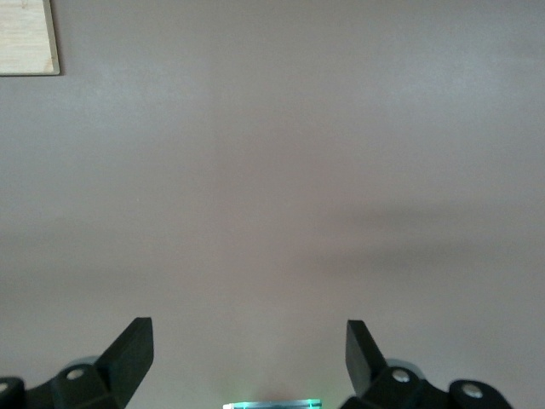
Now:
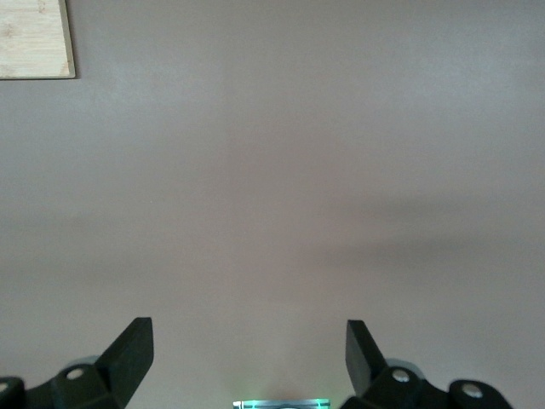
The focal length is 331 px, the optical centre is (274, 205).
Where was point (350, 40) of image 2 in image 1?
[336, 37]
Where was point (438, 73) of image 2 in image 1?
[423, 70]
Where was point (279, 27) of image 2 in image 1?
[266, 24]
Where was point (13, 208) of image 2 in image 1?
out of view
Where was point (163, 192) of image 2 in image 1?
[150, 191]
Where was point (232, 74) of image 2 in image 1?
[219, 71]
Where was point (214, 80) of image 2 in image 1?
[201, 77]
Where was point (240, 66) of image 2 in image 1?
[227, 62]
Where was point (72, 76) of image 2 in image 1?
[57, 72]
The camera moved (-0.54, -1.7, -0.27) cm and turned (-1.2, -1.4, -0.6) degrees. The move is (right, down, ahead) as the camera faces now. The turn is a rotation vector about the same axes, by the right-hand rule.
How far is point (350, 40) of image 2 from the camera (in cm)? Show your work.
In image 1: (336, 37)
Lens distortion: small
Corrected for the turn = (336, 37) rotated by (1.2, 1.4, 0.6) degrees = (347, 28)
Parallax in y = 28 - 40 = -12 px
Pixels from centre = 28 - 205 = -177 px
Depth = (focal length * move down - pixels from centre * move ahead) / parallax = (331 * (-1.7) - (-177) * (-0.27)) / (-12) = (-562.7 - 47.79) / (-12) = -610.49 / (-12) = 50.9 cm
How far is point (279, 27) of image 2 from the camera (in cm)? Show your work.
In image 1: (266, 24)
Lens distortion: small
Corrected for the turn = (266, 24) rotated by (1.2, 1.4, 0.6) degrees = (276, 15)
Parallax in y = 15 - 27 = -12 px
Pixels from centre = 15 - 205 = -190 px
Depth = (focal length * move down - pixels from centre * move ahead) / parallax = (331 * (-1.7) - (-190) * (-0.27)) / (-12) = (-562.7 - 51.3) / (-12) = -614 / (-12) = 51.2 cm
